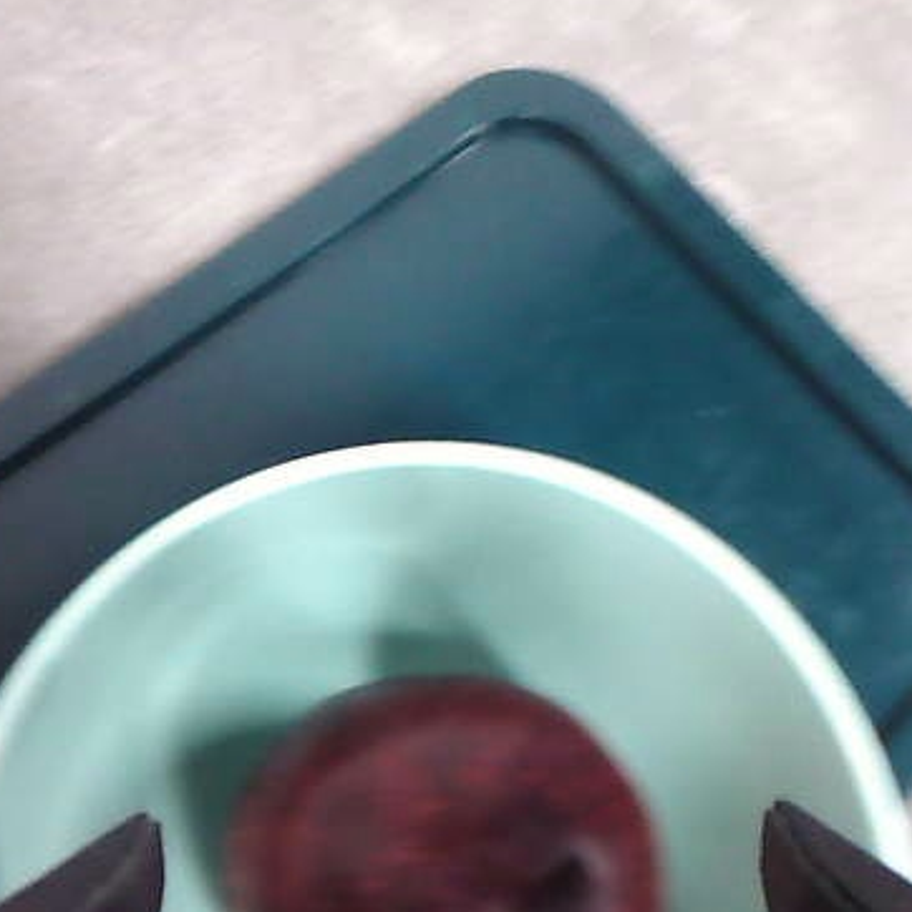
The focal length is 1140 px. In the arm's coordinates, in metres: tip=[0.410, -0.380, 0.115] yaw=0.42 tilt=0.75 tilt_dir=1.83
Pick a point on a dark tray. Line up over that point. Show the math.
Dark tray: at (512, 275)
Going straight down, the gripper lands at: (449, 868)
Error right in the image ≈ 0.019 m
Error up in the image ≈ 0.125 m
Image right, in the arm's axes = (cos(yaw), sin(yaw)) = (cos(0.42), sin(0.42)) = (0.913, 0.408)
Image up, in the arm's axes = (-sin(yaw), cos(yaw)) = (-0.408, 0.913)
Move = error right × image right + error up × image up = 0.019 × (0.913, 0.408) + 0.125 × (-0.408, 0.913) = (-0.034, 0.122) m
New position = tip + move = (0.410, -0.380) + (-0.034, 0.122) = (0.376, -0.258) m
Distance to move = √((-0.034)² + 0.122²) = 0.127 m
Lined up already (within 0.02 m)? 0.127 ≥ 0.02, so no
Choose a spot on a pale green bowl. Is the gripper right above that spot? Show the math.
Pale green bowl: at (338, 570)
Going straight down, the gripper lands at: (449, 868)
Error right in the image ≈ -0.015 m
Error up in the image ≈ 0.049 m
Image right, in the arm's axes = (cos(yaw), sin(yaw)) = (cos(0.42), sin(0.42)) = (0.913, 0.408)
Image up, in the arm's axes = (-sin(yaw), cos(yaw)) = (-0.408, 0.913)
Move = error right × image right + error up × image up = -0.015 × (0.913, 0.408) + 0.049 × (-0.408, 0.913) = (-0.034, 0.039) m
New position = tip + move = (0.410, -0.380) + (-0.034, 0.039) = (0.376, -0.341) m
Distance to move = √((-0.034)² + 0.039²) = 0.052 m
Lined up (within 0.02 m)? 0.052 ≥ 0.02, so no
